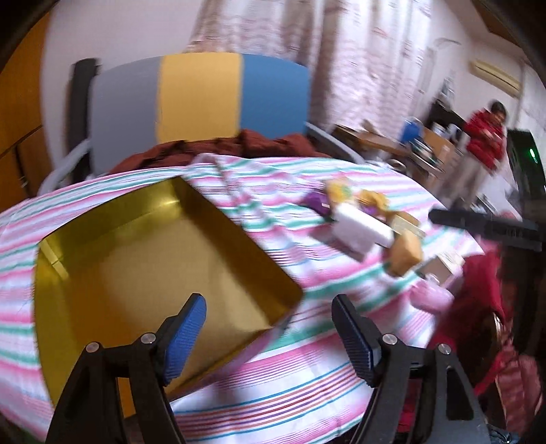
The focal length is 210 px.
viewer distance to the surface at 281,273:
200 mm
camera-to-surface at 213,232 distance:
266 mm
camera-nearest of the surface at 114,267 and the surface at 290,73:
the surface at 114,267
